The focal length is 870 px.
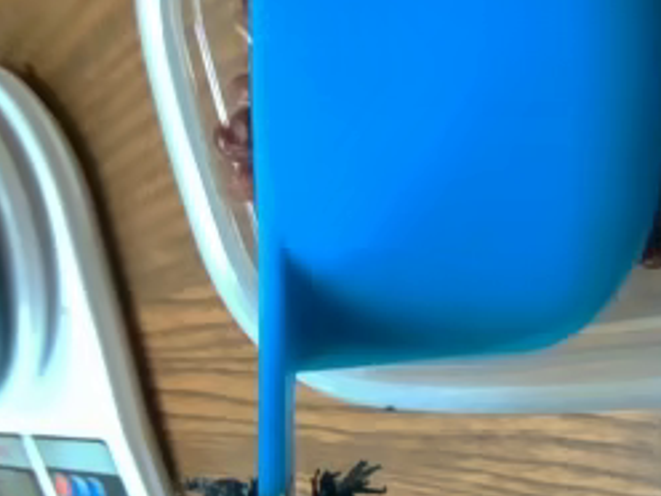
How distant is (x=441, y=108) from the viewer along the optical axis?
9.2 centimetres

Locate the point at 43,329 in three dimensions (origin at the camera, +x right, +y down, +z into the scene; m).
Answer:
(-0.108, 0.030, 0.322)

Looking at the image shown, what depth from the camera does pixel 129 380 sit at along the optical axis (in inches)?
12.79

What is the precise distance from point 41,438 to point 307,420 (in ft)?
0.477

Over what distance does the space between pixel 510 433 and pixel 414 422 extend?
31 millimetres

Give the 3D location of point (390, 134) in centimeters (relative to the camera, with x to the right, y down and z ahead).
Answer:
(0.6, -1.2, 9.2)

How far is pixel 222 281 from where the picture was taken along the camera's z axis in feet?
0.563

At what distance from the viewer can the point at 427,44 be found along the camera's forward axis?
0.092 metres

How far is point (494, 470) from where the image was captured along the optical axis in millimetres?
231

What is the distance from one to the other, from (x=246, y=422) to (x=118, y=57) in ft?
0.449

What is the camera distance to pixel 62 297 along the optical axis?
321 mm

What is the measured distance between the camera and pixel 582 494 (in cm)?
21.5

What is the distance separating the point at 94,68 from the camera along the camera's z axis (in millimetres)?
317

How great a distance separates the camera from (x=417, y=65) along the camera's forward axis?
0.092 metres

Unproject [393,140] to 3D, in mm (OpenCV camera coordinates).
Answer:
(7, -12, 92)
